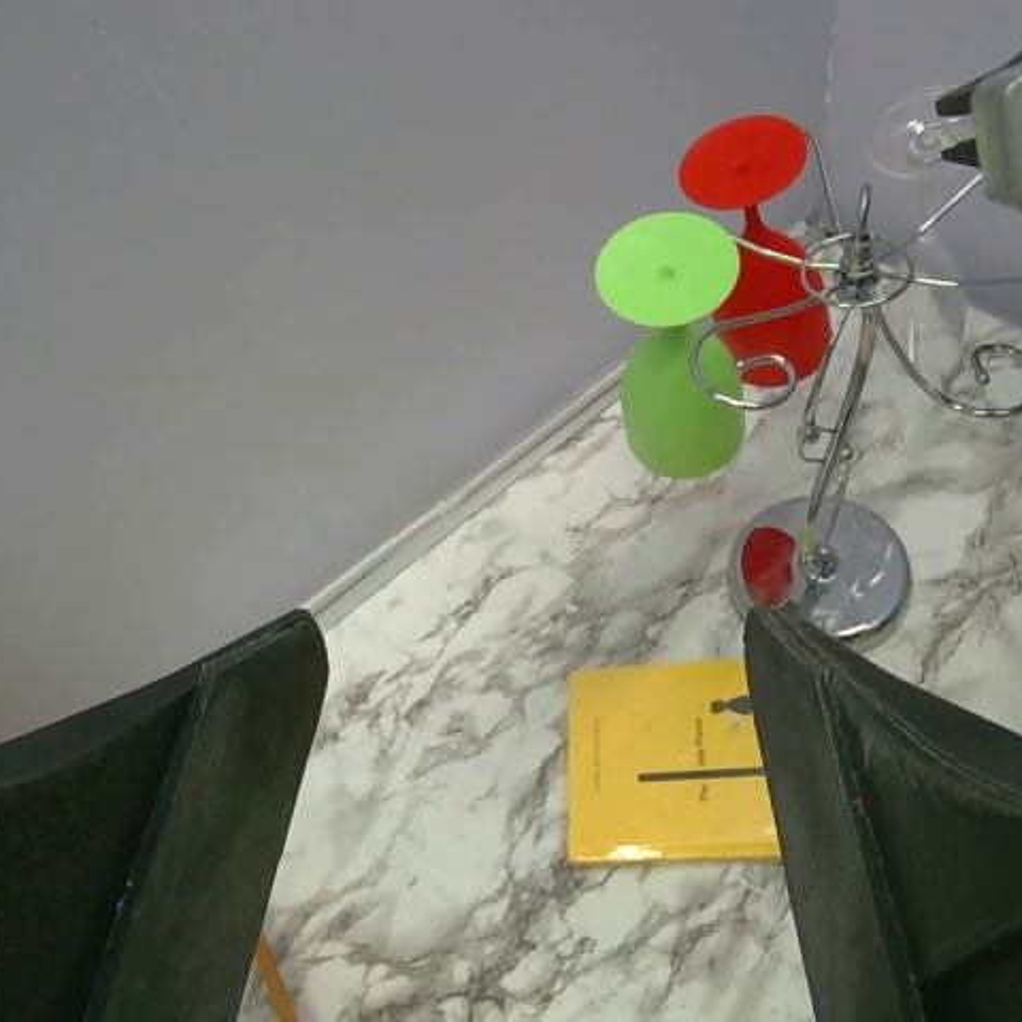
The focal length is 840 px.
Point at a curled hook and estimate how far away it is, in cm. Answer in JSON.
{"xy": [980, 352], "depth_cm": 79.5}
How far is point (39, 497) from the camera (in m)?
0.55
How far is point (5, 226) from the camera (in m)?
0.45
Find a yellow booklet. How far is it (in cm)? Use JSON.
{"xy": [663, 750], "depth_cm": 62.2}
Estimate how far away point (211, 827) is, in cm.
10.2
